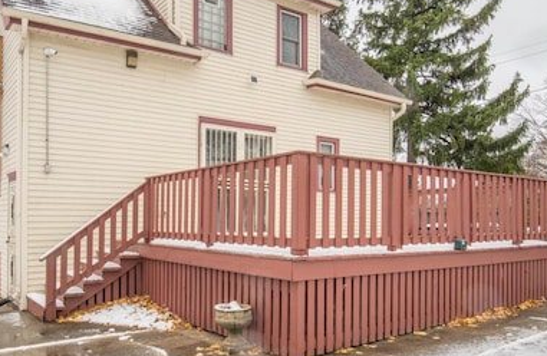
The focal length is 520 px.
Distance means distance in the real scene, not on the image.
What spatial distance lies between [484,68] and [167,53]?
1552 cm

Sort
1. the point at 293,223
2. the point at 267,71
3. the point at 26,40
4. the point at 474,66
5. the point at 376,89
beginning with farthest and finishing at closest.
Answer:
the point at 474,66 > the point at 376,89 > the point at 267,71 > the point at 26,40 > the point at 293,223

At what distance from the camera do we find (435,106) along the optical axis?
2123cm

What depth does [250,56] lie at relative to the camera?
1059 centimetres

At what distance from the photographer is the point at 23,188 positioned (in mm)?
7630

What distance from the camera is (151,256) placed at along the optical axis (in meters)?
7.75

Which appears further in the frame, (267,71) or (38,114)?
(267,71)

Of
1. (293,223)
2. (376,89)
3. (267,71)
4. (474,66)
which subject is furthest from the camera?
(474,66)

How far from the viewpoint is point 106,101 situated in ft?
27.9

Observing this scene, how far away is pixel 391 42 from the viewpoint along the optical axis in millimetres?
21739

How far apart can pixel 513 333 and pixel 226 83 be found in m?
6.36

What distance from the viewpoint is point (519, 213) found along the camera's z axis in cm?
873

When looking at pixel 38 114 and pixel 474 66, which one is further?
pixel 474 66

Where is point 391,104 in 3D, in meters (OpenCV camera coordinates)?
(3.01, -1.93, 13.64)

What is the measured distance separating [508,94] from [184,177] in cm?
1673

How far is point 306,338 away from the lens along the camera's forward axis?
555cm

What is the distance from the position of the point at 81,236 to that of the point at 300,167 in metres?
3.70

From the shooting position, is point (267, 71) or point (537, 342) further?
point (267, 71)

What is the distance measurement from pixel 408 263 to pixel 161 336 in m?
3.17

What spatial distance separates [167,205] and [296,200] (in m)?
2.91

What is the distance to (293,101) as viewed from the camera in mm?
11381

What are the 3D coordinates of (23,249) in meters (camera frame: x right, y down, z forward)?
(-3.84, 1.10, 7.68)

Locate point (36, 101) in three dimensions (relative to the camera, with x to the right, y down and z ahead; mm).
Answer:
(-3688, -1189, 7659)
